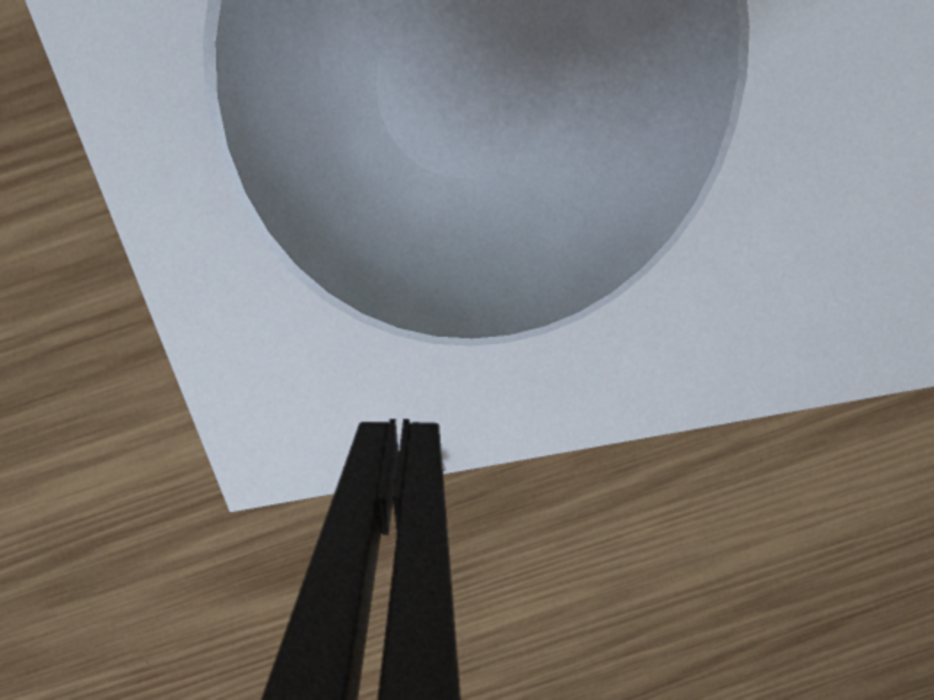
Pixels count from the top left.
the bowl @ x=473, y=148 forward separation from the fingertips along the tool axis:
6.2 inches.
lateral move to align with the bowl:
Right by 0.4 inches.
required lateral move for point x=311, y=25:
Left.
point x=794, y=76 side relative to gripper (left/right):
Right.
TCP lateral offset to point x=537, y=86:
Right by 1.3 inches.
